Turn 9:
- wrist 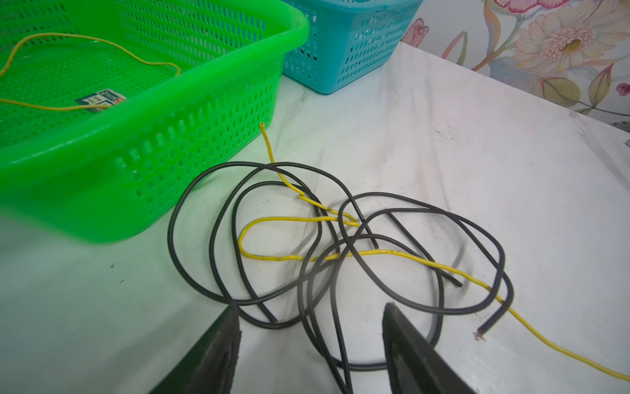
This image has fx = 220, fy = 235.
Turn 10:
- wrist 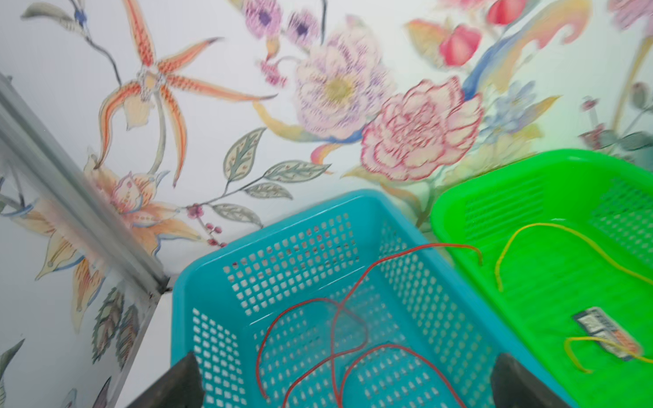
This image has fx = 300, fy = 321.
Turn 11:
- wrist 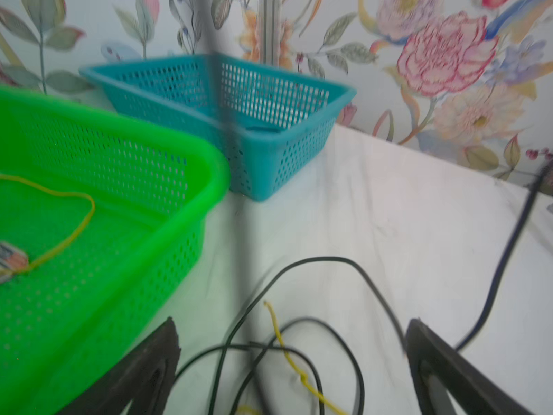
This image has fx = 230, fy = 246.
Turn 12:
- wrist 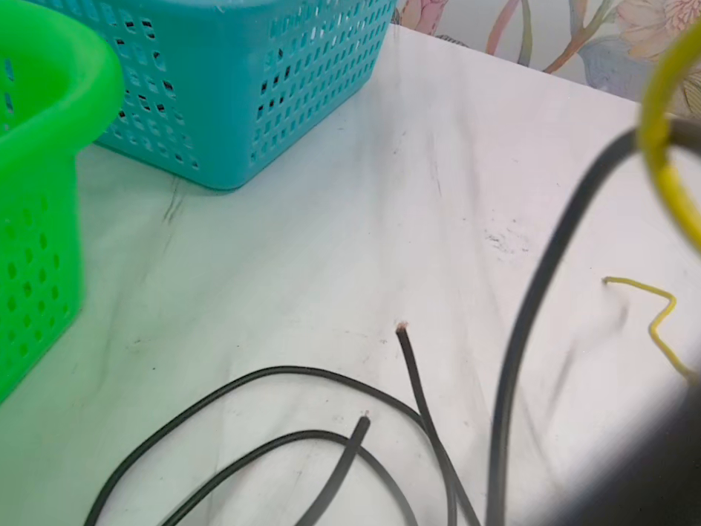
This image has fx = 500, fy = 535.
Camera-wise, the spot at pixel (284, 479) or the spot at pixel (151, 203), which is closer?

the spot at pixel (284, 479)

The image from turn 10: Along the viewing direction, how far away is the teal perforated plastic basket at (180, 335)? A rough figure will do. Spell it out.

twenty-nine centimetres

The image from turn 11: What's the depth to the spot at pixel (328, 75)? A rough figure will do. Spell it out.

fifty-eight centimetres

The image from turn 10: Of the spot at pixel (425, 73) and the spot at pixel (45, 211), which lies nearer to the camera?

the spot at pixel (425, 73)

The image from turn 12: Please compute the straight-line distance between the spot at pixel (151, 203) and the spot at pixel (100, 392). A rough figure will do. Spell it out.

twelve centimetres

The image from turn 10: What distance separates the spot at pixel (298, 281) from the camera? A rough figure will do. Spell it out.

forty centimetres

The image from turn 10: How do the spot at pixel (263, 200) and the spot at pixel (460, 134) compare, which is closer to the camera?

the spot at pixel (460, 134)

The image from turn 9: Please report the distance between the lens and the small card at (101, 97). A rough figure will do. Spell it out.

twenty-four centimetres

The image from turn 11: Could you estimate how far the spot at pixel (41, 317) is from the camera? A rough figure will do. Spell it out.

nineteen centimetres

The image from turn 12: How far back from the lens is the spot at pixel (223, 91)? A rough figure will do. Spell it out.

twenty-four centimetres

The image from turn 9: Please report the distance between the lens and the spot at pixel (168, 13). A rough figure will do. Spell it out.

twenty-six centimetres

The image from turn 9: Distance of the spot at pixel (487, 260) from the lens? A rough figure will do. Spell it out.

eighteen centimetres

